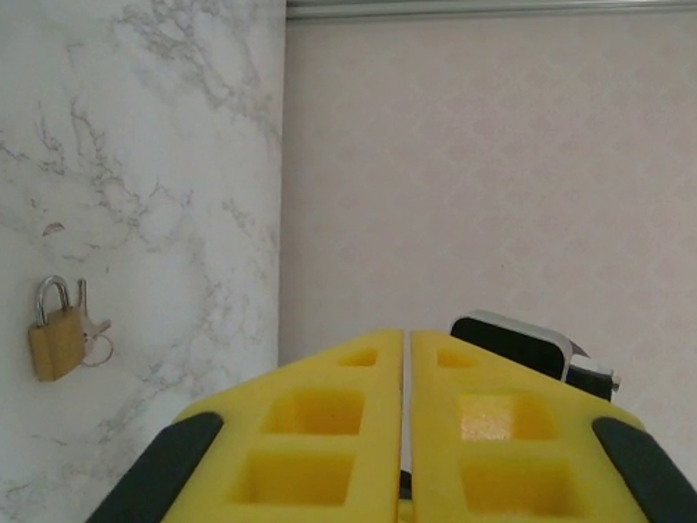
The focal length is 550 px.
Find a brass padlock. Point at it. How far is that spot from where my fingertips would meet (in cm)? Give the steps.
Where the fingertips would meet: pixel (407, 358), depth ≈ 9.5 cm
Brass padlock: pixel (56, 335), depth ≈ 23.0 cm
Ahead = object depth − fingertip depth = 23.0 − 9.5 = 13.5 cm
Right of the fingertips ≈ -14.8 cm
Down from the fingertips ≈ 3.3 cm
Total distance = √(ahead² + right² + down²) = √(13.5² + (-14.8)² + 3.3²) = 20.3 cm
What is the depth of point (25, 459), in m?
0.222
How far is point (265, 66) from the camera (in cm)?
61.6
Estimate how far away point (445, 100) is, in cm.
75.2
